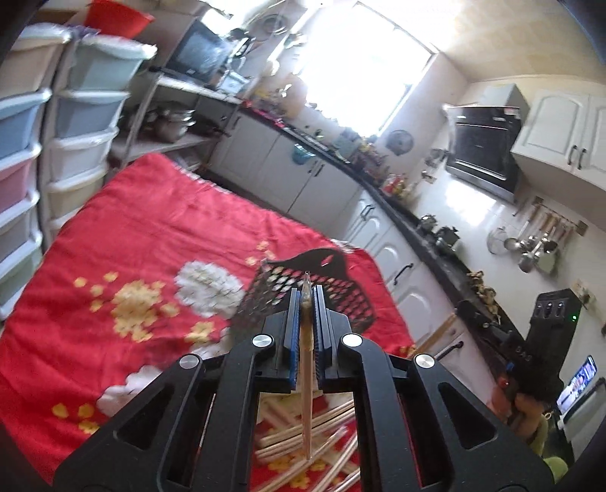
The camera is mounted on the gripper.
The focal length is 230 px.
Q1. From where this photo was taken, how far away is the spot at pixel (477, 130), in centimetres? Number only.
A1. 115.7

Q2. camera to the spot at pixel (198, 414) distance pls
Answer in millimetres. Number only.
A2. 51

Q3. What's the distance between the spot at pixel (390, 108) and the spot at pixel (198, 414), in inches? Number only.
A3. 108.7

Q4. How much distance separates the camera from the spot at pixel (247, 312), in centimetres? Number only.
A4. 27.2

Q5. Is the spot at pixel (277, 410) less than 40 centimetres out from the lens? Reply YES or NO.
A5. YES

